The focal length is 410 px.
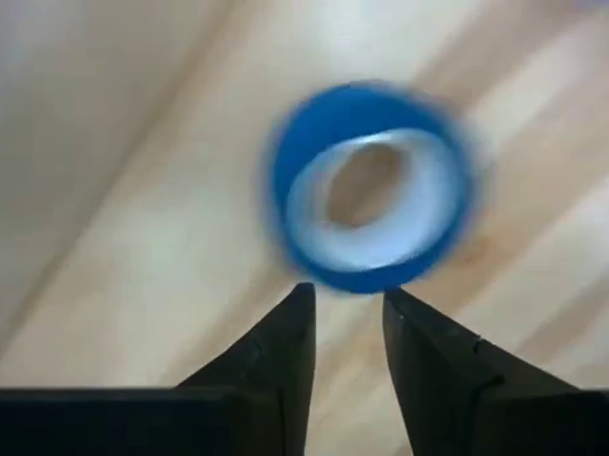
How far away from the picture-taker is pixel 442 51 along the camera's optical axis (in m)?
0.124

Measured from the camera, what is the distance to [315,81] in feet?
0.398

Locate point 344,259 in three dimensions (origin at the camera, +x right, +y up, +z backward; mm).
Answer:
(11, -9, -118)

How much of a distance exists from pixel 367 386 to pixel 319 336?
0.135 feet

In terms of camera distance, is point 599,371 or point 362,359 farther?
point 599,371

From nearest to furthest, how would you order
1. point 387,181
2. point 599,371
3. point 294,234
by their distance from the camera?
point 294,234
point 387,181
point 599,371

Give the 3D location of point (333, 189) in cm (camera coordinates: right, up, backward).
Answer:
(1.0, 1.3, -13.7)

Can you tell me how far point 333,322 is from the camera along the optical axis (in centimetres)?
16.5

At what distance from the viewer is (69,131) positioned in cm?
11.6

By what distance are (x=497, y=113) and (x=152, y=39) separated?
10.9cm

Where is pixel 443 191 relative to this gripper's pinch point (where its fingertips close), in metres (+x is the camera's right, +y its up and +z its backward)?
(0.025, 0.030, -0.002)

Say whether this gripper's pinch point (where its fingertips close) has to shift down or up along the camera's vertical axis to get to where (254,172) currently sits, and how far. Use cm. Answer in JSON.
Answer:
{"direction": "up", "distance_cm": 3.8}

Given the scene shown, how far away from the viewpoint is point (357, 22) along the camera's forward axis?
0.380ft

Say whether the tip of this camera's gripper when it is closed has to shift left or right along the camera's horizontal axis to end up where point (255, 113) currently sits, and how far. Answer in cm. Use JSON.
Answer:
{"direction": "left", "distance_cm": 2.7}

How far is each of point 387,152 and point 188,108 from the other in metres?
0.063

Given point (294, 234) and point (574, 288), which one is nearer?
point (294, 234)

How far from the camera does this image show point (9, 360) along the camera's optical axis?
146mm

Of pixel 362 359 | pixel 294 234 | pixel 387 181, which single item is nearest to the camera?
pixel 294 234

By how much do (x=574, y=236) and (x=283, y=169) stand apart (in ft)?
0.439

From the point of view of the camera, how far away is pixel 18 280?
5.23 inches

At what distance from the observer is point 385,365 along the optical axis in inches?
7.13

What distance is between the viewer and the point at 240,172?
130 millimetres

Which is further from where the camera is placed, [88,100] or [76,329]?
[76,329]

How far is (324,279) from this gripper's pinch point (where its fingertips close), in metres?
0.013

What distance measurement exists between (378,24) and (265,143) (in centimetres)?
4.7

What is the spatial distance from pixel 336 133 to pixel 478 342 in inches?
2.35

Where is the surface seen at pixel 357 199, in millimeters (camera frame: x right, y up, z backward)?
(18, 10, -141)
